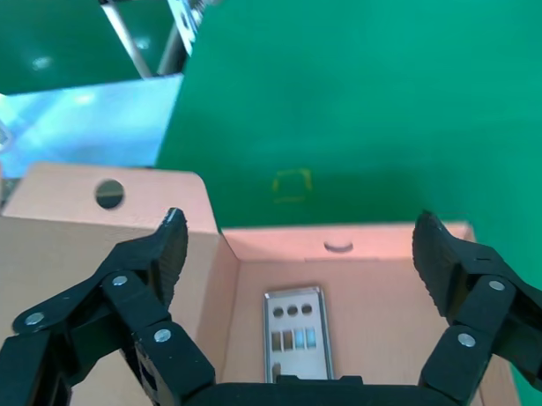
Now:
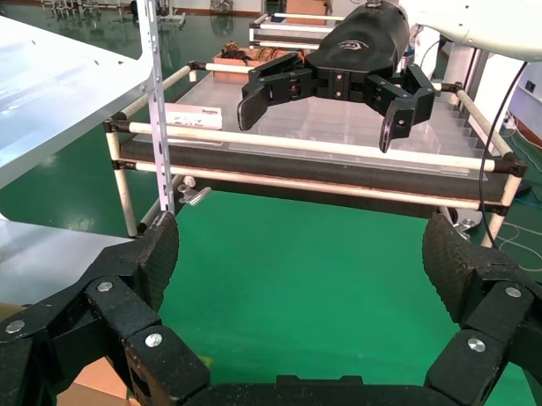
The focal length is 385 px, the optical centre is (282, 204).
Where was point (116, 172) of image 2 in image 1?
[106, 9]
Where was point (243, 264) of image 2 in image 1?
[309, 59]
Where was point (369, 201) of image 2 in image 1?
out of view
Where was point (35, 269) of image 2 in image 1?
[55, 139]
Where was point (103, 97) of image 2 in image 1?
out of view
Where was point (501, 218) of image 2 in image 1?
out of view
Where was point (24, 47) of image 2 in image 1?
out of view
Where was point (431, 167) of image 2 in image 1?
out of view
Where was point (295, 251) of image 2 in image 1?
[374, 28]
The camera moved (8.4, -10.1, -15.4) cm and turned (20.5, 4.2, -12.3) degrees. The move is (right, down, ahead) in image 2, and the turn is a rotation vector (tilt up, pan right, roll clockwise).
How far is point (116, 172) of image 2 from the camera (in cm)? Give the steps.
Match in image 1: (106, 9)
Lens distortion: small
Corrected for the turn = (106, 9) rotated by (-20.5, -4.2, 12.3) degrees = (122, 125)
Shift in y = 125 - 172 = -47 px
Pixels from centre = 125 - 204 = -79 px
Depth = (focal length · move down - pixels from centre · move ahead) / shift = (385 · (-10.1) - (-79) · (-15.4)) / (-47) = (-3888.5 - 1216.6) / (-47) = -5105.1 / (-47) = 108.6 cm
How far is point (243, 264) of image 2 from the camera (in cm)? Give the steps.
Match in image 1: (309, 59)
Lens distortion: small
Corrected for the turn = (309, 59) rotated by (-20.5, -4.2, 12.3) degrees = (294, 208)
Shift in y = 208 - 264 = -56 px
Pixels from centre = 208 - 204 = 4 px
Depth = (focal length · move down - pixels from centre · move ahead) / shift = (385 · (-10.1) - 4 · (-15.4)) / (-56) = (-3888.5 - (-61.6)) / (-56) = -3826.9 / (-56) = 68.3 cm
